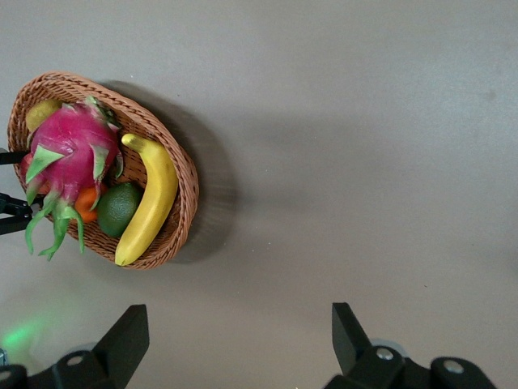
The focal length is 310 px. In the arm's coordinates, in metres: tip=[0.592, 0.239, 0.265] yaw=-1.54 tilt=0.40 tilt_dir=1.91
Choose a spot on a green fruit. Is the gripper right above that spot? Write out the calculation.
Green fruit: pixel (117, 206)
Going straight down, the gripper lands at: (326, 196)
Error right in the image ~ -0.283 m
Error up in the image ~ -0.020 m
Image right, in the arm's axes = (cos(yaw), sin(yaw)) = (cos(-1.54), sin(-1.54)) = (0.031, -1.000)
Image up, in the arm's axes = (-sin(yaw), cos(yaw)) = (1.000, 0.031)
Move = error right * image right + error up * image up = -0.283 * (0.031, -1.000) + (-0.020) * (1.000, 0.031) = (-0.029, 0.282) m
New position = tip + move = (0.592, 0.239) + (-0.029, 0.282) = (0.563, 0.521) m
Length of the move = sqrt((-0.029)**2 + 0.282**2) = 0.283 m
Lined up (within 0.02 m)? 0.283 >= 0.02, so no
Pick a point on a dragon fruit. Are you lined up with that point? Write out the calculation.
Dragon fruit: pixel (74, 146)
Going straight down, the gripper lands at: (326, 196)
Error right in the image ~ -0.313 m
Error up in the image ~ 0.067 m
Image right, in the arm's axes = (cos(yaw), sin(yaw)) = (cos(-1.54), sin(-1.54)) = (0.031, -1.000)
Image up, in the arm's axes = (-sin(yaw), cos(yaw)) = (1.000, 0.031)
Move = error right * image right + error up * image up = -0.313 * (0.031, -1.000) + 0.067 * (1.000, 0.031) = (0.057, 0.315) m
New position = tip + move = (0.592, 0.239) + (0.057, 0.315) = (0.649, 0.554) m
Length of the move = sqrt(0.057**2 + 0.315**2) = 0.320 m
Lined up (within 0.02 m)? 0.320 >= 0.02, so no
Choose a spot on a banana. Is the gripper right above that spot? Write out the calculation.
Banana: pixel (155, 206)
Going straight down, the gripper lands at: (326, 196)
Error right in the image ~ -0.223 m
Error up in the image ~ -0.017 m
Image right, in the arm's axes = (cos(yaw), sin(yaw)) = (cos(-1.54), sin(-1.54)) = (0.031, -1.000)
Image up, in the arm's axes = (-sin(yaw), cos(yaw)) = (1.000, 0.031)
Move = error right * image right + error up * image up = -0.223 * (0.031, -1.000) + (-0.017) * (1.000, 0.031) = (-0.024, 0.222) m
New position = tip + move = (0.592, 0.239) + (-0.024, 0.222) = (0.568, 0.461) m
Length of the move = sqrt((-0.024)**2 + 0.222**2) = 0.223 m
Lined up (within 0.02 m)? 0.223 >= 0.02, so no
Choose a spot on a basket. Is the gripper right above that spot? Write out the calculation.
Basket: pixel (65, 87)
Going straight down, the gripper lands at: (326, 196)
Error right in the image ~ -0.359 m
Error up in the image ~ 0.145 m
Image right, in the arm's axes = (cos(yaw), sin(yaw)) = (cos(-1.54), sin(-1.54)) = (0.031, -1.000)
Image up, in the arm's axes = (-sin(yaw), cos(yaw)) = (1.000, 0.031)
Move = error right * image right + error up * image up = -0.359 * (0.031, -1.000) + 0.145 * (1.000, 0.031) = (0.134, 0.363) m
New position = tip + move = (0.592, 0.239) + (0.134, 0.363) = (0.726, 0.602) m
Length of the move = sqrt(0.134**2 + 0.363**2) = 0.387 m
Lined up (within 0.02 m)? 0.387 >= 0.02, so no
